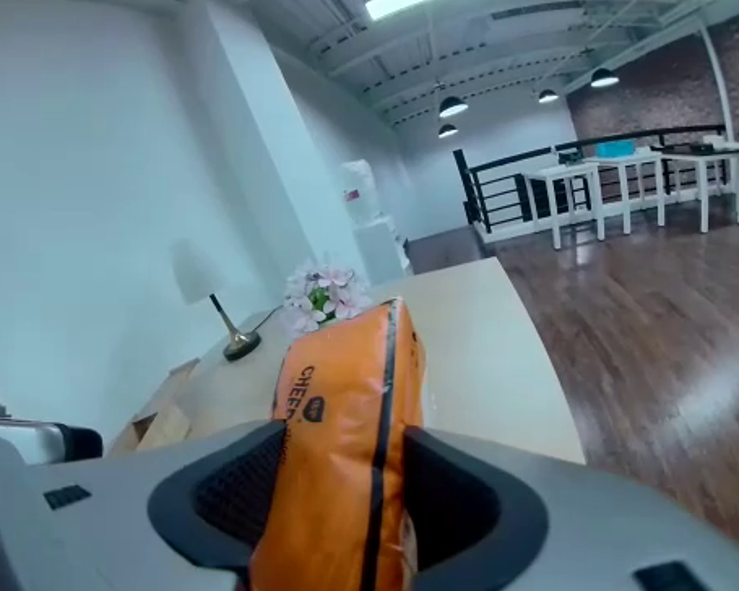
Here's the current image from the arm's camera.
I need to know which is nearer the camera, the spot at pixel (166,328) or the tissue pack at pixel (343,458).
the tissue pack at pixel (343,458)
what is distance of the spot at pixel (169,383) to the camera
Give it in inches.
~19.2 in
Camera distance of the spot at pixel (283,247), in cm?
~119.6 cm
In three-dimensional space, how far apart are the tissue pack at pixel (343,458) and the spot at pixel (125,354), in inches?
~34.3 in
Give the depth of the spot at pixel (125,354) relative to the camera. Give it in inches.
~21.2 in
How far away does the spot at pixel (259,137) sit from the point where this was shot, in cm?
~97.4 cm
